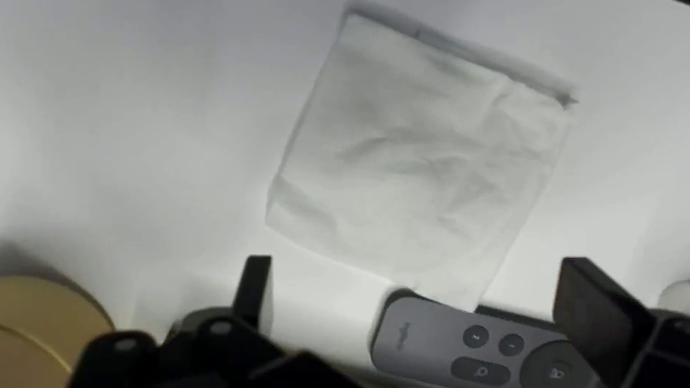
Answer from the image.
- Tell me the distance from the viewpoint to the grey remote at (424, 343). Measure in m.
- approximately 0.277 metres
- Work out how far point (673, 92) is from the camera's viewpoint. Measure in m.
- approximately 0.259 metres
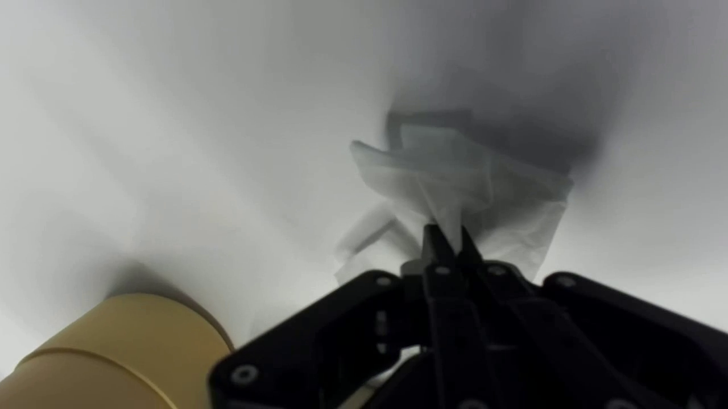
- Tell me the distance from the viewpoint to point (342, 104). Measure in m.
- approximately 0.169 metres
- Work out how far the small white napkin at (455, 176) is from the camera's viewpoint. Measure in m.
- approximately 0.163 metres
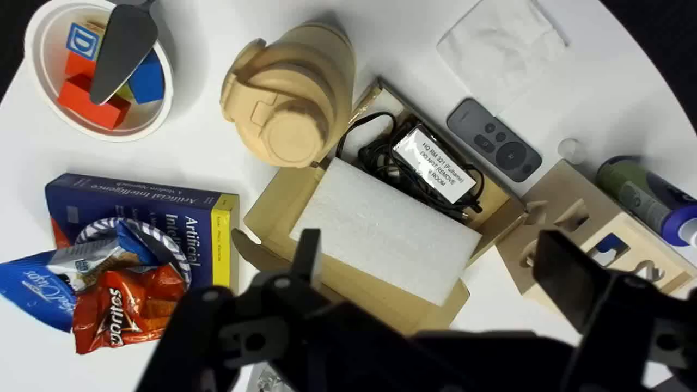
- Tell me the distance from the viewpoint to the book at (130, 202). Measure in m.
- approximately 0.512 metres
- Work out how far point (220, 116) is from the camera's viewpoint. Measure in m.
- approximately 0.514 metres
